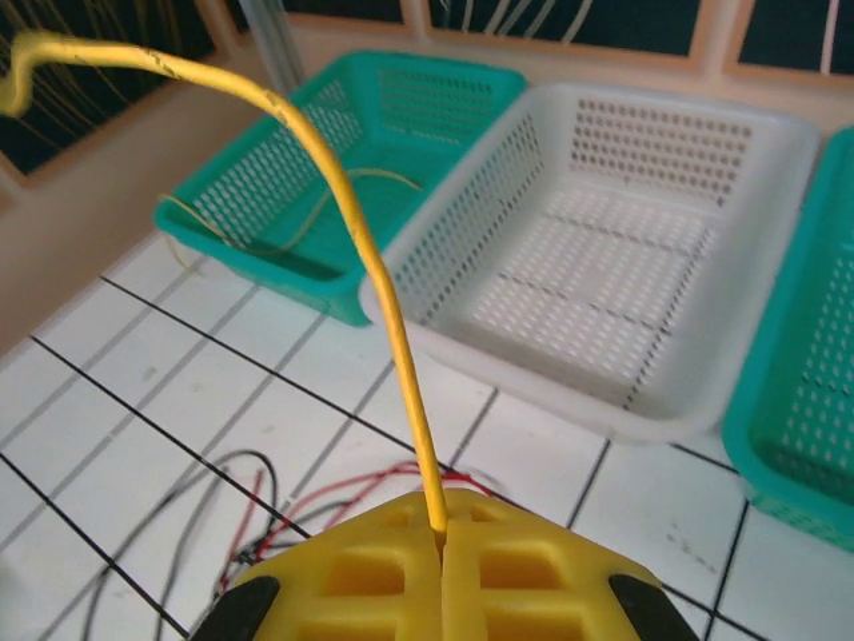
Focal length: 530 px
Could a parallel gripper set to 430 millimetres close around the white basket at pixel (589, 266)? yep
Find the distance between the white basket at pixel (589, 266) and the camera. 518 millimetres from the camera.
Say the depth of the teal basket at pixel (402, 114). Somewhere near 683 millimetres.
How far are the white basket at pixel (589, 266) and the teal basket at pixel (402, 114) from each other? Around 332 millimetres.
